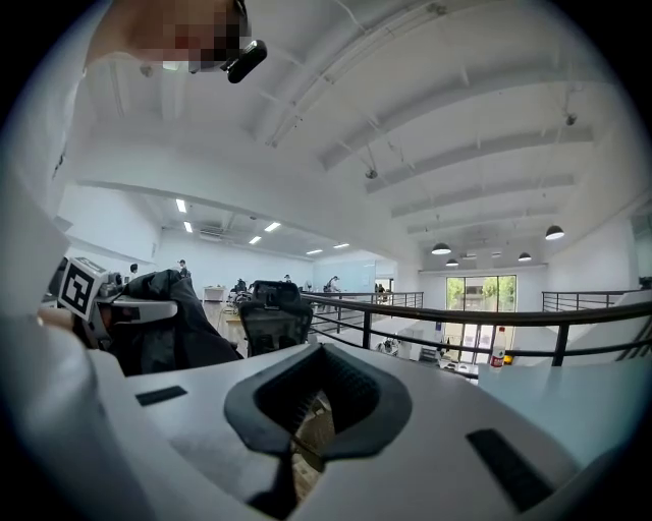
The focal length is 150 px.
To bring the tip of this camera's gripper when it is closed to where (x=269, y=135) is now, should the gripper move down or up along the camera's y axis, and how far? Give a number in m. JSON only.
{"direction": "up", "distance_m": 2.080}

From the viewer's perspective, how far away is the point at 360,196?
3.797 metres

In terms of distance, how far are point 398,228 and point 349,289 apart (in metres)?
2.993

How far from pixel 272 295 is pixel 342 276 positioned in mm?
5343

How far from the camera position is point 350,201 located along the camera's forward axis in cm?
354.3

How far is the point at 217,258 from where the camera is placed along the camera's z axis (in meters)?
5.224

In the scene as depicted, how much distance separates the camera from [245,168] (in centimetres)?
192.9

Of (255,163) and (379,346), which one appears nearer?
(255,163)

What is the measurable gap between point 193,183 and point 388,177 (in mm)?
3819

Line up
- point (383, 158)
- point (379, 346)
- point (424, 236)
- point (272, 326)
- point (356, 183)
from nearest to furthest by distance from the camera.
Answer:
1. point (272, 326)
2. point (383, 158)
3. point (356, 183)
4. point (379, 346)
5. point (424, 236)

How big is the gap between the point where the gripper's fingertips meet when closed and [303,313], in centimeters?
92.5

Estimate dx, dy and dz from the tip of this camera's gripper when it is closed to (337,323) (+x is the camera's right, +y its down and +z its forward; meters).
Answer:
(0.135, 0.552, 1.442)

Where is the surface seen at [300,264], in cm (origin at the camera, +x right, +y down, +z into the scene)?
(-116.4, -6.3, 693.7)

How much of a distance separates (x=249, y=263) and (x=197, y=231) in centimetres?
239.1

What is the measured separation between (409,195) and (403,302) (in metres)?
3.927

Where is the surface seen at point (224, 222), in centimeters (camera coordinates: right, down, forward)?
(-377.2, -161.9, 503.5)

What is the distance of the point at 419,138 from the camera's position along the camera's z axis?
2038mm

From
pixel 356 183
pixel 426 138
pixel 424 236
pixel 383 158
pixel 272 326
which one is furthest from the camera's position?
pixel 424 236

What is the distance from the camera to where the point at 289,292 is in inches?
38.95

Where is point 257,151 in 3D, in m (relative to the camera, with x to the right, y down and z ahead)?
(-1.103, -1.854, 2.025)

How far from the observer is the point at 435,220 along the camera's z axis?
183.11 inches

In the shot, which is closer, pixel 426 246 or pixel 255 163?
pixel 255 163

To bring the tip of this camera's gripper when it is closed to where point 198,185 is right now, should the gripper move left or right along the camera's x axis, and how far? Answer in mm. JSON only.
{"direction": "left", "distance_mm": 1644}

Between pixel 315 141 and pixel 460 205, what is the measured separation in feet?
14.146

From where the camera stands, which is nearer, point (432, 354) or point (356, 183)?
point (356, 183)

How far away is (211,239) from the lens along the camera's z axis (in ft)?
16.199

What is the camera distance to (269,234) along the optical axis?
569.4 cm
